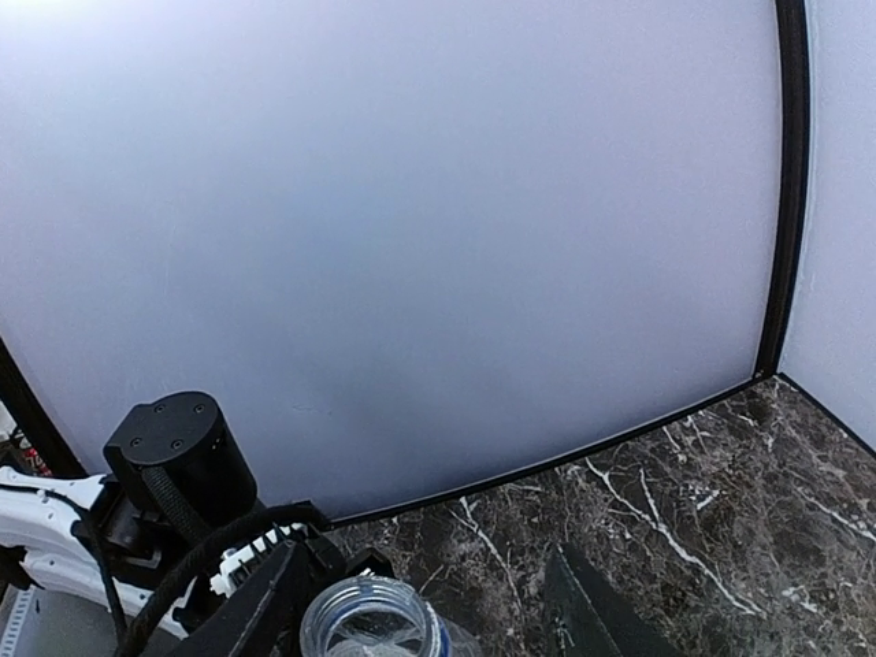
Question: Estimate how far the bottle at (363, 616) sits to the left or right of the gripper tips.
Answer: Roughly 0.5 inches to the left for the bottle at (363, 616).

